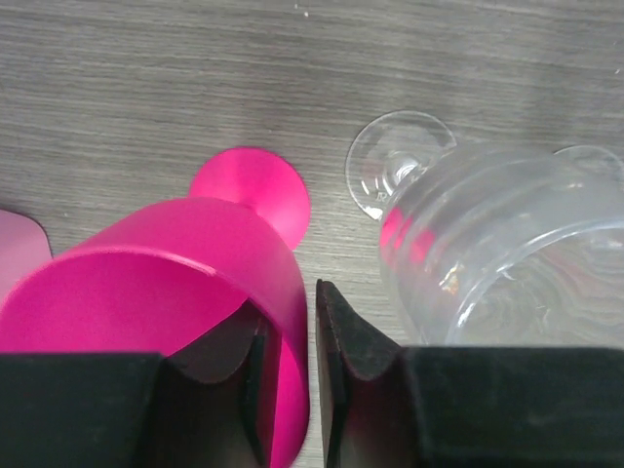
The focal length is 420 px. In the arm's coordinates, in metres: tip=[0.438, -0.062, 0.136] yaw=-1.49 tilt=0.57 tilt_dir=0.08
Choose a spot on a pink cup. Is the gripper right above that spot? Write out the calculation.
Pink cup: at (150, 283)
Spot straight below the gripper: (295, 286)
Offset right in the image ≈ -0.058 m
Offset up in the image ≈ -0.006 m
Image right, in the arm's axes = (cos(yaw), sin(yaw)) = (cos(-1.49), sin(-1.49)) = (0.081, -0.997)
Image up, in the arm's axes = (-sin(yaw), cos(yaw)) = (0.997, 0.081)
Move = offset right · image right + offset up · image up = -0.058 · (0.081, -0.997) + (-0.006) · (0.997, 0.081) = (-0.011, 0.057) m
Target = tip + move = (0.438, -0.062) + (-0.011, 0.057) = (0.427, -0.005) m
Length of the move = √((-0.011)² + 0.057²) = 0.058 m
Lined up (within 0.02 m)? 0.058 ≥ 0.02, so no
